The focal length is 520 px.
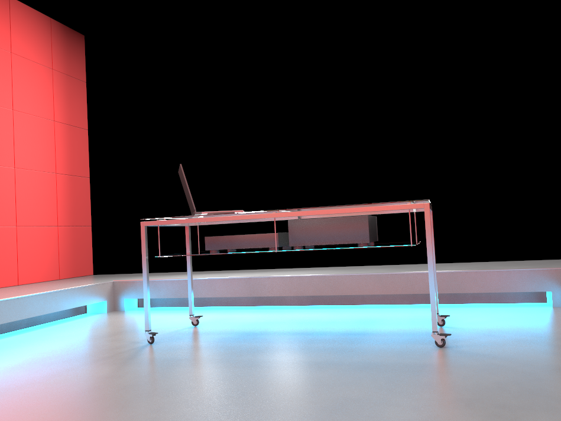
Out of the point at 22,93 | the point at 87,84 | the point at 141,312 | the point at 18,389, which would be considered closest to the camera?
the point at 18,389

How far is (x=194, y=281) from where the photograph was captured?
164 inches

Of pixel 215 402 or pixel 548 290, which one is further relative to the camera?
pixel 548 290

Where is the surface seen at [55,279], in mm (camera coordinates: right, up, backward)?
(-2082, -644, -4862)

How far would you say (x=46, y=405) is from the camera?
1.86 metres

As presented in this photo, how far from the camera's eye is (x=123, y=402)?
1858 mm

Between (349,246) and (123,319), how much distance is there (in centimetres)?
202

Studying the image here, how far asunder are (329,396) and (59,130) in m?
4.21

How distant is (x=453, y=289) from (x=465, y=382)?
178 centimetres

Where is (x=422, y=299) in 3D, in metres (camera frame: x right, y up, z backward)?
(1.04, -0.65, -3.82)

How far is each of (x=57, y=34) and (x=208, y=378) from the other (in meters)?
4.25

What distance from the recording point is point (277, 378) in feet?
6.74

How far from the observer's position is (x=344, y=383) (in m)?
1.94

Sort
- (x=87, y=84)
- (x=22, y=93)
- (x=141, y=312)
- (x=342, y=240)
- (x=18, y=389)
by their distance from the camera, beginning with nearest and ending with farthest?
(x=18, y=389) → (x=342, y=240) → (x=141, y=312) → (x=22, y=93) → (x=87, y=84)

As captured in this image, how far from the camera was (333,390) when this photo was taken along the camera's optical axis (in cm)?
186

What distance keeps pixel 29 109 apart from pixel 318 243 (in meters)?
3.29

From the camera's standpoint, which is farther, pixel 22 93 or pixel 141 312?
pixel 22 93

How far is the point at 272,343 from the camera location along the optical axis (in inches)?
107

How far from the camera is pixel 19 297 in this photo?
3.41 m

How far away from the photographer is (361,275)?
3765mm

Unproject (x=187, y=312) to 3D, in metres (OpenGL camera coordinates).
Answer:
(-0.72, -0.79, -4.05)

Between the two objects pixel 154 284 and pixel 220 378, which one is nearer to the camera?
pixel 220 378

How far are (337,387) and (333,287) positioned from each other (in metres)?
1.94
